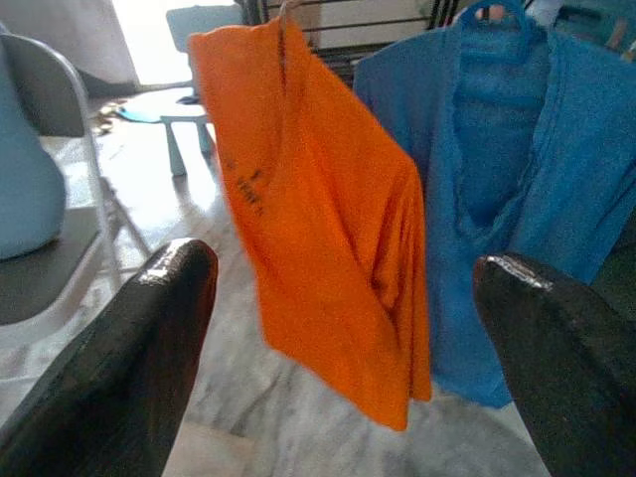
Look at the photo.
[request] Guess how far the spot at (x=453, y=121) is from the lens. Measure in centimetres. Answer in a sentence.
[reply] Measured from the camera, the spot at (x=453, y=121) is 45.4 cm away.
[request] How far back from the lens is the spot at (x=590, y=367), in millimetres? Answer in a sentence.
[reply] Along the camera's viewing axis, the spot at (x=590, y=367) is 62 mm out.
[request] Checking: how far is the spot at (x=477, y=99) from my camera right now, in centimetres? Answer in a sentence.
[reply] The depth of the spot at (x=477, y=99) is 44.0 cm.
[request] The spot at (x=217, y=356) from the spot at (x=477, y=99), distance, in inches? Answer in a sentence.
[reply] The segment joining the spot at (x=217, y=356) and the spot at (x=477, y=99) has a length of 31.0 in.
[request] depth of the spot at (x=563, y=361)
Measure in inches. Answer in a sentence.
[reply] The range from the camera to the spot at (x=563, y=361) is 2.7 in.
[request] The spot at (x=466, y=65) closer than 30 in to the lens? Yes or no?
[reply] Yes
